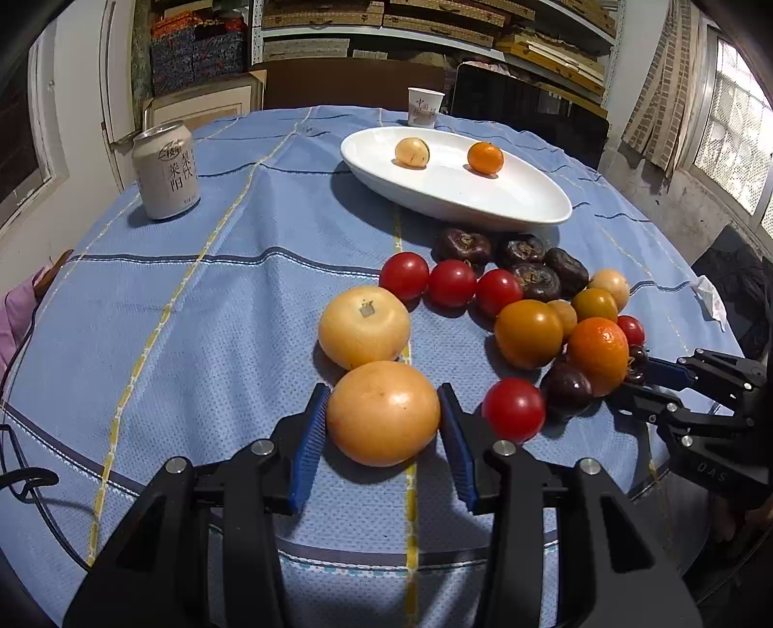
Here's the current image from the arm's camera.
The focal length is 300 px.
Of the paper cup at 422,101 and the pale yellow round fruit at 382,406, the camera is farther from the paper cup.
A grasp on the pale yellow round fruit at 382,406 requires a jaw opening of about 42 millimetres.
